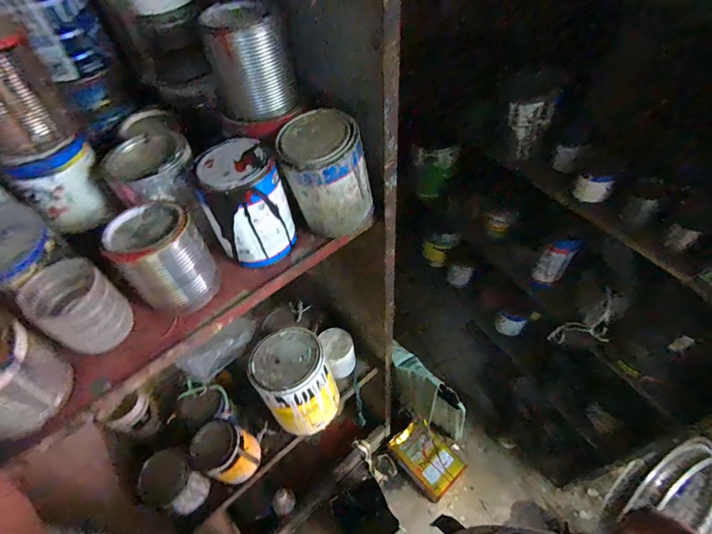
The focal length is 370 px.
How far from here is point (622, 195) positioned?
697 millimetres

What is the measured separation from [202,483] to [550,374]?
120.8cm

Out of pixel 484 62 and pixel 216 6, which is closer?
pixel 216 6

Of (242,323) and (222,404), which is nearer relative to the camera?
(222,404)

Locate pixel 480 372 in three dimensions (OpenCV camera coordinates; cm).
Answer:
(51.8, 44.5, 153.6)

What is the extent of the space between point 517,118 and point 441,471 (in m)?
1.133

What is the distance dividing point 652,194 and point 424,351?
1.139m

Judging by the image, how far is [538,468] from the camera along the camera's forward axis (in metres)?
1.376

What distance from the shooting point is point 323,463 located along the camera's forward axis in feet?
4.257

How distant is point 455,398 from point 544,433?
29.99 inches

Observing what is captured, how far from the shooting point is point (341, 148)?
0.430m

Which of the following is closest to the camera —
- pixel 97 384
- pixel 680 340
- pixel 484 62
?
pixel 97 384

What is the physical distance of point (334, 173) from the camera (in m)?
0.434

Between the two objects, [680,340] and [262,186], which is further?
[680,340]

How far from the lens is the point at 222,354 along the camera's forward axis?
32.15 inches

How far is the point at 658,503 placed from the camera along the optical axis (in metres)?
1.209

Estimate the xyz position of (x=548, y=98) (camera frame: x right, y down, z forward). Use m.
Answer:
(0.384, -0.336, 0.769)

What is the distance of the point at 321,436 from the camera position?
132.4 centimetres

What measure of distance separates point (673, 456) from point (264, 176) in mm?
1494

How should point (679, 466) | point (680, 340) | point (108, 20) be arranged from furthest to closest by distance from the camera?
1. point (679, 466)
2. point (680, 340)
3. point (108, 20)

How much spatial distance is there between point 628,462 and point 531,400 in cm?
33.3

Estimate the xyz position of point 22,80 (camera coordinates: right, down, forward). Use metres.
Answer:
(-0.370, -0.206, 0.407)

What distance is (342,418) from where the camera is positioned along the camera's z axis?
1.350 m
